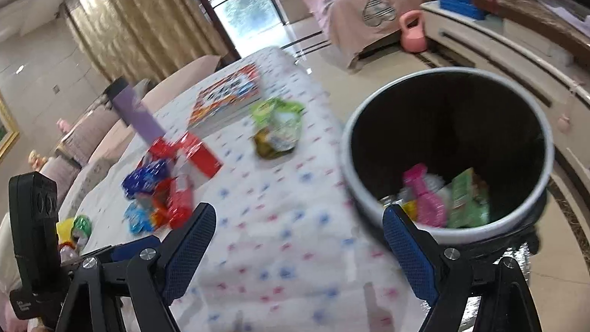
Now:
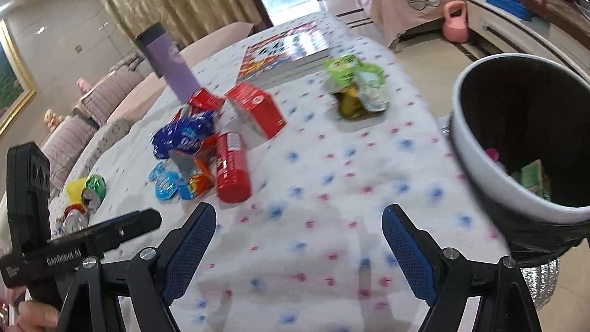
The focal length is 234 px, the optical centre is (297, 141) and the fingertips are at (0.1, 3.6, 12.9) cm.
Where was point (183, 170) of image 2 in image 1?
[146, 208]
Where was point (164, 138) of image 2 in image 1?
[132, 183]
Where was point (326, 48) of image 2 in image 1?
[261, 89]
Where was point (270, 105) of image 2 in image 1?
[205, 152]
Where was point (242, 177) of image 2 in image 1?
[186, 212]
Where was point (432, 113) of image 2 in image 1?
[336, 146]
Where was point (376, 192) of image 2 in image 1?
[279, 220]
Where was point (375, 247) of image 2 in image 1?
[273, 263]
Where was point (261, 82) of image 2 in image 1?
[207, 127]
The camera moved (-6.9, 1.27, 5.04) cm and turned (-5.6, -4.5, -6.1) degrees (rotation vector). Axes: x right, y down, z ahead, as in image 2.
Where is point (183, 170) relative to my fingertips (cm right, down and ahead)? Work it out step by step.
In image 1: (146, 208)
Lens distortion: too large to triangulate
Depth by eye ≈ 23.3 cm
Right of the camera ≈ -12.5 cm
Down from the camera ≈ 3.2 cm
Offset = (right, down, depth) − fingertips = (-12.5, 3.2, 23.3) − (0.1, 3.6, 12.9) = (-12.6, -0.4, 10.4) cm
Between the fingers? no
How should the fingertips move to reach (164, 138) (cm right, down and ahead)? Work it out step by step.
In image 1: (132, 183)
Lens distortion: too large to triangulate
Depth by eye ≈ 28.0 cm
Right of the camera ≈ -18.0 cm
Down from the camera ≈ -0.4 cm
Offset = (right, down, depth) − fingertips = (-18.0, -0.4, 28.0) − (0.1, 3.6, 12.9) = (-18.1, -4.0, 15.1) cm
Between the fingers? no
